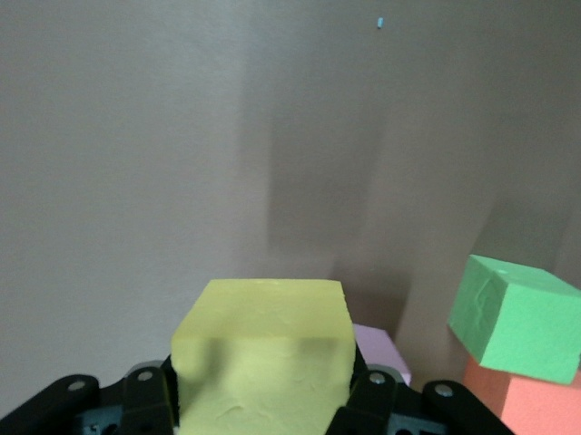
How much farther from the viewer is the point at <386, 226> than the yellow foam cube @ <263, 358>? 15.2 cm
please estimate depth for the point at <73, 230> 25.1 cm
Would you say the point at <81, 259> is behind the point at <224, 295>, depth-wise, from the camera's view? Yes
